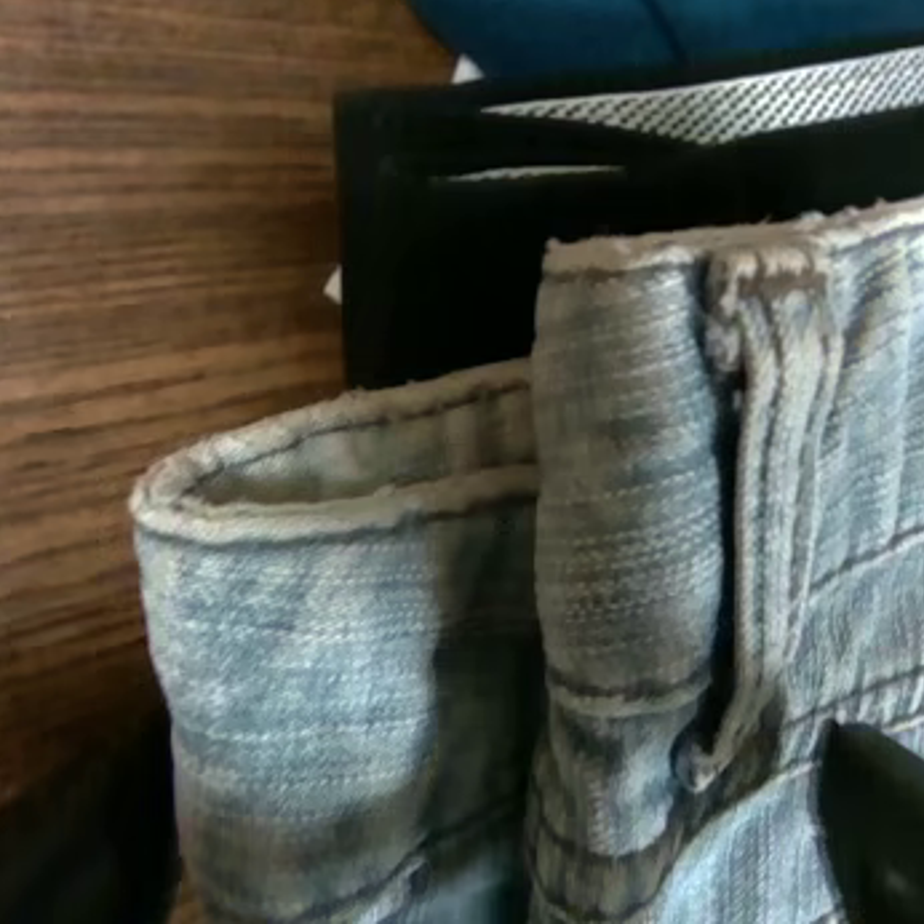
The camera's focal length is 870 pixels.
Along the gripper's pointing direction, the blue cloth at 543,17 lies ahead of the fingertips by 0.051 metres.
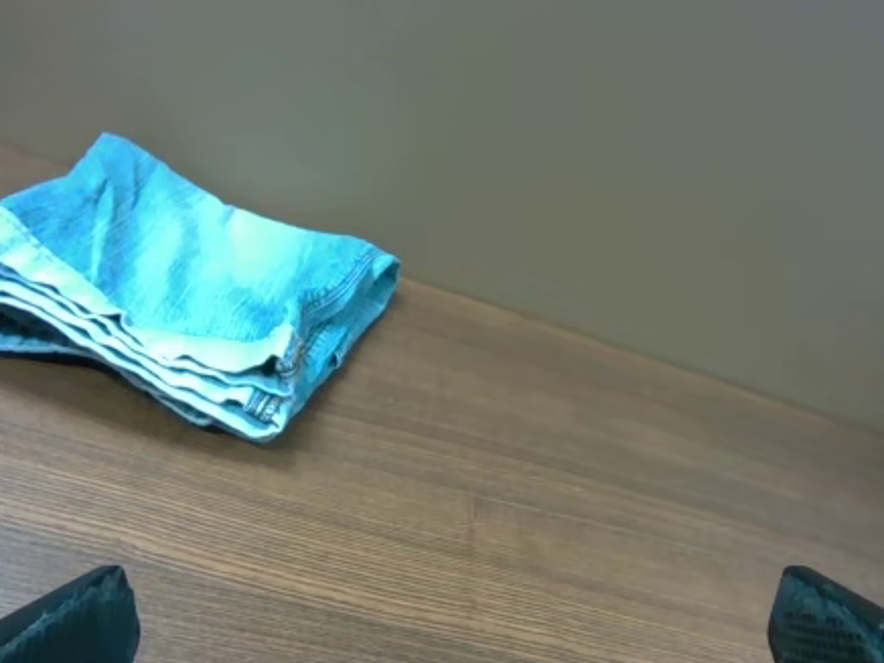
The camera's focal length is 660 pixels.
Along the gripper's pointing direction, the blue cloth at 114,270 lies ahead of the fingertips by 0.305 metres.
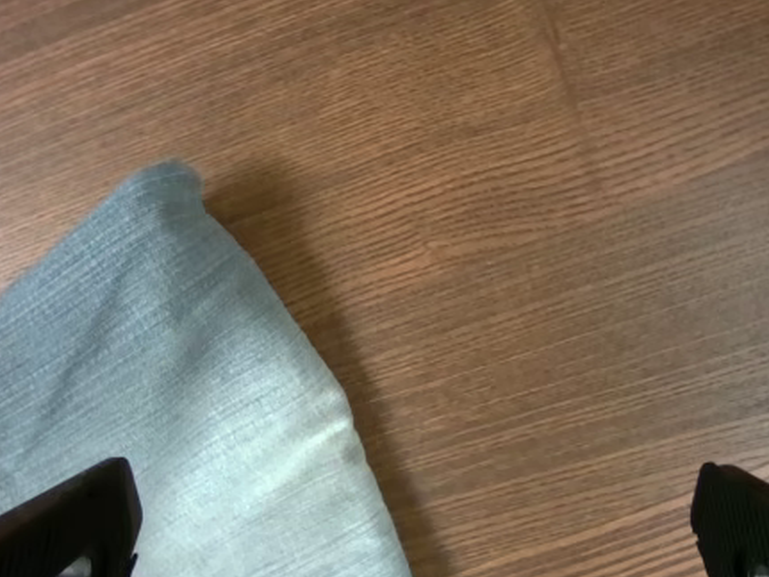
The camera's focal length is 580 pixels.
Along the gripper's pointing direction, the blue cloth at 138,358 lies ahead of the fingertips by 0.096 metres.
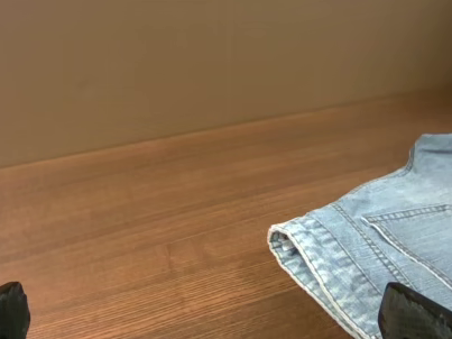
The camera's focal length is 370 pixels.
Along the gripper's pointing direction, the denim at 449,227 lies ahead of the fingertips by 0.239 metres.
